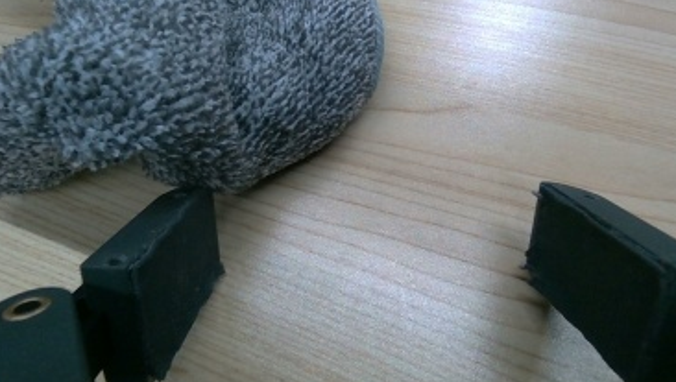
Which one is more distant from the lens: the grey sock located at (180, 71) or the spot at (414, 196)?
spot at (414, 196)
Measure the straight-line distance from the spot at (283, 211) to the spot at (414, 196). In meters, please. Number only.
0.037
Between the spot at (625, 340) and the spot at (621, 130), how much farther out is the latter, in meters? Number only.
0.058
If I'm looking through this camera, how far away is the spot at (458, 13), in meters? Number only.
0.148
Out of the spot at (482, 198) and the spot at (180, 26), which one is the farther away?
spot at (482, 198)
